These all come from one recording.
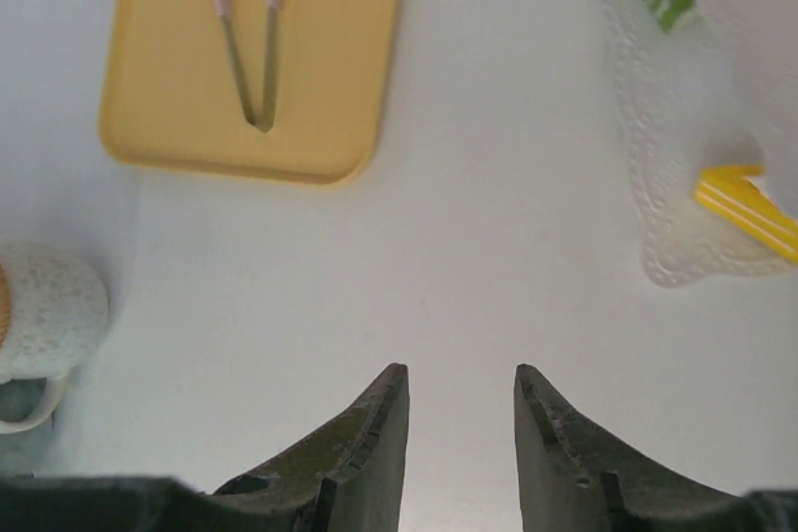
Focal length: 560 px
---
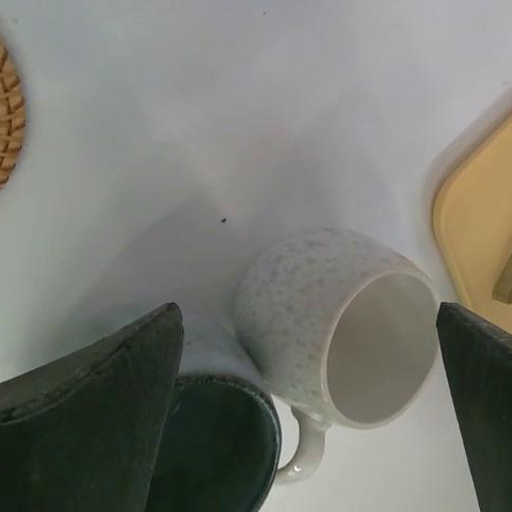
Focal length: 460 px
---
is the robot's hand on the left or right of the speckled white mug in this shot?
Left.

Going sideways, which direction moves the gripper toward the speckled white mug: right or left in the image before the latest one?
Left.

